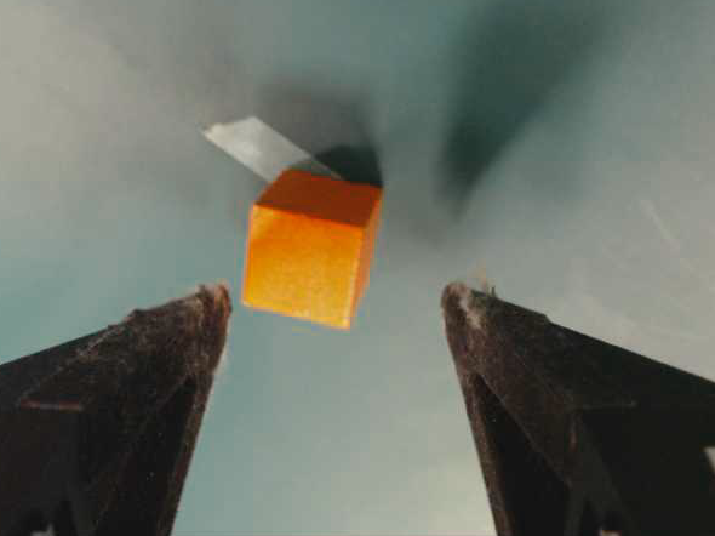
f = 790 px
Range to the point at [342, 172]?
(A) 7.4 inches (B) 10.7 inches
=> A
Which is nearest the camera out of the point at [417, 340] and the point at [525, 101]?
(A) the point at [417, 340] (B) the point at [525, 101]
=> B
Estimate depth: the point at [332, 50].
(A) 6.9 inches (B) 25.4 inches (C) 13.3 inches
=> A
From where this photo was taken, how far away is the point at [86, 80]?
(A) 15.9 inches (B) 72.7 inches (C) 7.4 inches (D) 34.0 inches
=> C
